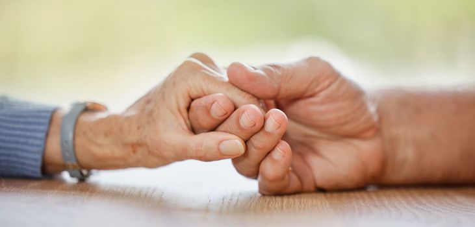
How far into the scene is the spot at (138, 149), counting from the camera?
64.0cm
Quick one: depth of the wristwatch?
67.4cm
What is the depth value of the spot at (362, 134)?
67.7cm
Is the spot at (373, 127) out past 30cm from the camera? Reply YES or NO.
YES
